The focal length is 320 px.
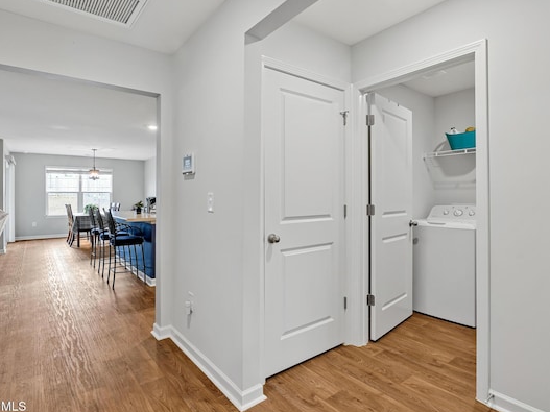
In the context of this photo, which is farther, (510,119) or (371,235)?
(371,235)

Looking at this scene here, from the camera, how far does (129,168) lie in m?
9.86

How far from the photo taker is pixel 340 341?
8.37ft

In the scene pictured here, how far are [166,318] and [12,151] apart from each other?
821 cm

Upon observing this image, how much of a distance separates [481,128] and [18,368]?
3342mm

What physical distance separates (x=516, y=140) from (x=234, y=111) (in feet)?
5.07

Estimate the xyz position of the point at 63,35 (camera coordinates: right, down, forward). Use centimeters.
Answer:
(-148, -119, 219)

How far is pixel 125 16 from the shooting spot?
2.08 metres

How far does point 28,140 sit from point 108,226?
3488 millimetres

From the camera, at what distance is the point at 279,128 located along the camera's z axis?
6.94 feet

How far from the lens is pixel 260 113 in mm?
1867

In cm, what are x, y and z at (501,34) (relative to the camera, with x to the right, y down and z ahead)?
(125, -95, 181)

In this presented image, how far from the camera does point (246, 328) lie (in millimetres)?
1813

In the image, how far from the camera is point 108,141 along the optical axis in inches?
264

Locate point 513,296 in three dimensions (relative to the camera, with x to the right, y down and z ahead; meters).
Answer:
(1.29, 0.49, 1.77)

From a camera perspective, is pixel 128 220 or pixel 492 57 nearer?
pixel 492 57

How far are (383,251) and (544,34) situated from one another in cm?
167

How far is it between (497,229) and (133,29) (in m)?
2.69

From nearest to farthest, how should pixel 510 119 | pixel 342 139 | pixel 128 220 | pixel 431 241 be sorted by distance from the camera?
pixel 510 119, pixel 342 139, pixel 431 241, pixel 128 220

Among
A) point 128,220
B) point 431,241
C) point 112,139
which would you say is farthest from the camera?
point 112,139

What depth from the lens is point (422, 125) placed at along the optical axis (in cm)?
373

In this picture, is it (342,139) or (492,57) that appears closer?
(492,57)

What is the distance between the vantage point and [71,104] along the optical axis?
4.08 m
